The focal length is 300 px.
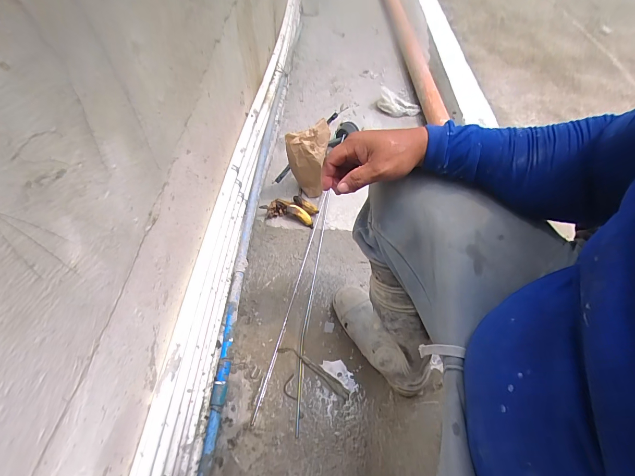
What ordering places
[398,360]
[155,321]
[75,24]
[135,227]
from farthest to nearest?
1. [398,360]
2. [155,321]
3. [135,227]
4. [75,24]

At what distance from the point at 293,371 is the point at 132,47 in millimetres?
663

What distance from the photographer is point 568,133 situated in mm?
357

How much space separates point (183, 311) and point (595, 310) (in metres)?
0.531

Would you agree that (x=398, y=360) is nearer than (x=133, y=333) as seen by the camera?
No

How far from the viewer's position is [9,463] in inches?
9.24

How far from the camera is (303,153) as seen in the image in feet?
2.855

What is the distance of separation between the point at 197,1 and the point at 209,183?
29.5cm

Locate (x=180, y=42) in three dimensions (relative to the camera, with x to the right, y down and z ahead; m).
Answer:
(-0.200, -0.284, 0.440)

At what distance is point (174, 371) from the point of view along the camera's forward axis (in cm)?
45.9

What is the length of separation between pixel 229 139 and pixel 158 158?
32.7cm

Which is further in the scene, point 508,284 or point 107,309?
point 508,284

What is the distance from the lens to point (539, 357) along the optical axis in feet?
0.779

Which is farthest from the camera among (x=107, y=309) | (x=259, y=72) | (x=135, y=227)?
(x=259, y=72)

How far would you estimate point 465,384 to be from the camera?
13.07 inches

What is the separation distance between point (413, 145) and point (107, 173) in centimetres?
35.2

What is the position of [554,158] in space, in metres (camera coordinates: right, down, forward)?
(0.275, -0.092, 0.350)

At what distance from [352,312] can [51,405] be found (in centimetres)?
55.8

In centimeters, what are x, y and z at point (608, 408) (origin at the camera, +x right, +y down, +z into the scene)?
(16.9, 9.9, 17.6)

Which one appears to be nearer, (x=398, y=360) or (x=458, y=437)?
(x=458, y=437)

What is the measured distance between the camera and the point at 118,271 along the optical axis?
347 mm

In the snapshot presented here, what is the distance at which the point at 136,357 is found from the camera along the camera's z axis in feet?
1.301

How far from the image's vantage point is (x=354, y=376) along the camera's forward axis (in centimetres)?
70.9
